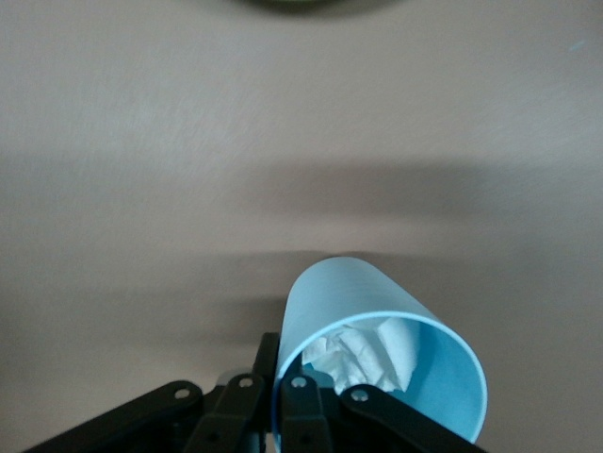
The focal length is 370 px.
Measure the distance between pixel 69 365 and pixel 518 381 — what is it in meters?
0.28

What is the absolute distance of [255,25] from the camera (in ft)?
0.61

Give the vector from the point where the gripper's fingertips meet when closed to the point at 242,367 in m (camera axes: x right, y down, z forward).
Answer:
(-0.027, 0.021, 0.058)

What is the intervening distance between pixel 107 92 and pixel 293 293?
0.476ft

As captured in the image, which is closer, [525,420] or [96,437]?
[96,437]

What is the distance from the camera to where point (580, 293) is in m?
0.21

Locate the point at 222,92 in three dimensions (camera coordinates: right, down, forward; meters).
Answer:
(-0.043, -0.072, 0.192)

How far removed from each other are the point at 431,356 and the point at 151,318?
0.516 ft

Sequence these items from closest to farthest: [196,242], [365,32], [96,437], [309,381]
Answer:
[96,437] < [309,381] < [365,32] < [196,242]

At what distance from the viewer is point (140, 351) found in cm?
22.1

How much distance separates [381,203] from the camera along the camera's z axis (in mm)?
204

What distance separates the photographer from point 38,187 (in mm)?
201

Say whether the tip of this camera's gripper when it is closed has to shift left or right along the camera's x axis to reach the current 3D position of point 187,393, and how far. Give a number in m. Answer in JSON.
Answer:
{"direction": "left", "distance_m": 0.026}

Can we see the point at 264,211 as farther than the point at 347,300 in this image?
Yes

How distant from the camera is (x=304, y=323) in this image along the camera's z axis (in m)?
0.14

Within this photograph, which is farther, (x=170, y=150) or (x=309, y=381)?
(x=170, y=150)

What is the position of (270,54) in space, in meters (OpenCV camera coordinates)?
(-0.017, -0.091, 0.188)

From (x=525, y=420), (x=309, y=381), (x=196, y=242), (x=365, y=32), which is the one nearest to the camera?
(x=309, y=381)

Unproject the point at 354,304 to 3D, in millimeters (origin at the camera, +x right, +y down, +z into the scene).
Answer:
(18, 27, 133)

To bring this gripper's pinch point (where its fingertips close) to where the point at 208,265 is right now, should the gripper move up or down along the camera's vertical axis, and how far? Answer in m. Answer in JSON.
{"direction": "up", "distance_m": 0.042}

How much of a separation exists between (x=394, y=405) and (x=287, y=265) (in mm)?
114

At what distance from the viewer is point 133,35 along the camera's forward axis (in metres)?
0.19

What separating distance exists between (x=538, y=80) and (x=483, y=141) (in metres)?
0.04

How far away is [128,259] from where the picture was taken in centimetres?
20.9

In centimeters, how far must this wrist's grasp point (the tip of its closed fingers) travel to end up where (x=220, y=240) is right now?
8.0

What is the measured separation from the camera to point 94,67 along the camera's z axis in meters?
0.19

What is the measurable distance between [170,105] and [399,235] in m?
0.14
